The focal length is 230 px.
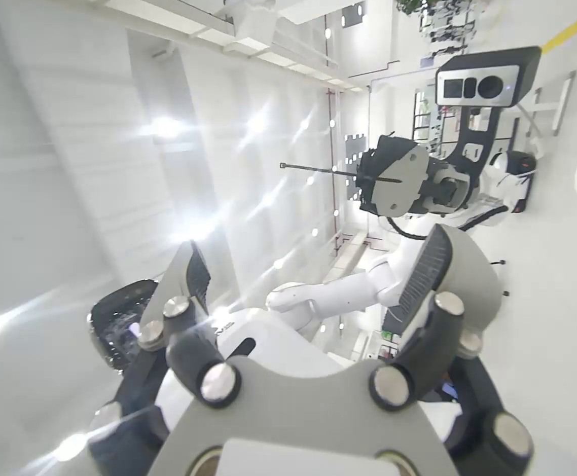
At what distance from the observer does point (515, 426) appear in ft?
0.194

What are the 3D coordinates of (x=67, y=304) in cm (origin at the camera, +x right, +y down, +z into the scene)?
(-343.4, 101.1, 395.4)

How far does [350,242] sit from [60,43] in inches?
325.01

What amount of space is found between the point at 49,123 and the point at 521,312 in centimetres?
649.9

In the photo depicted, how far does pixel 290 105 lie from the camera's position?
619.6cm

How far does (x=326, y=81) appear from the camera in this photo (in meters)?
6.714

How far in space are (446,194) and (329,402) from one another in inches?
7.42

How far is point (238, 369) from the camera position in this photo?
0.207 ft

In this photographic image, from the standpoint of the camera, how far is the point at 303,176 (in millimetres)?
6781

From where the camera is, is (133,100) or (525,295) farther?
(133,100)

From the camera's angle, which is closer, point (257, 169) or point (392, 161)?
point (392, 161)

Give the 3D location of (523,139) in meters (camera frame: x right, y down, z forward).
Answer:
(2.572, -1.083, 2.181)

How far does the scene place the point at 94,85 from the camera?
3.780 metres

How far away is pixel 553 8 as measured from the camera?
1.774 meters

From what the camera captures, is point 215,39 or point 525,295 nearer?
point 525,295

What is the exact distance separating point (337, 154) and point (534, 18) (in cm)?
595.9

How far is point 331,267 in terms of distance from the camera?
8.207 meters
